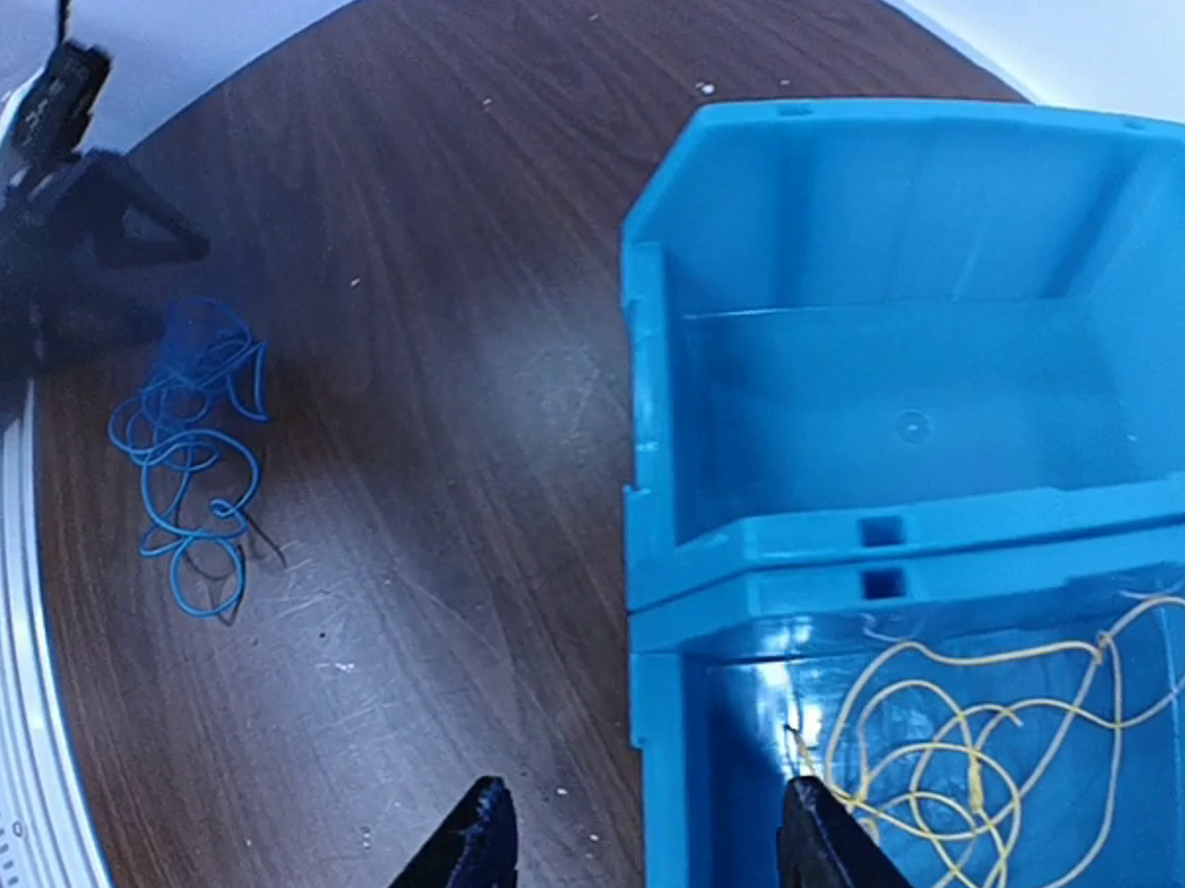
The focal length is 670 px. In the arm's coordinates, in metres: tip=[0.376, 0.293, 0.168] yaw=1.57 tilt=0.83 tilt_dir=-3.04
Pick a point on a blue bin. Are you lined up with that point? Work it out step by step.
Blue bin: pixel (930, 325)
Going straight down, the gripper lands at: (684, 774)
Offset right in the picture ≈ 0.117 m
Offset up in the picture ≈ 0.179 m
Picture right, in the arm's axes = (cos(yaw), sin(yaw)) = (cos(1.57), sin(1.57)) = (0.001, 1.000)
Picture up, in the arm's axes = (-sin(yaw), cos(yaw)) = (-1.000, 0.001)
Move = offset right × picture right + offset up × picture up = 0.117 × (0.001, 1.000) + 0.179 × (-1.000, 0.001) = (-0.179, 0.117) m
Goal = tip + move = (0.376, 0.293) + (-0.179, 0.117) = (0.197, 0.410) m
Length of the move = √((-0.179)² + 0.117²) = 0.214 m
Lined up (within 0.02 m)? 0.214 ≥ 0.02, so no
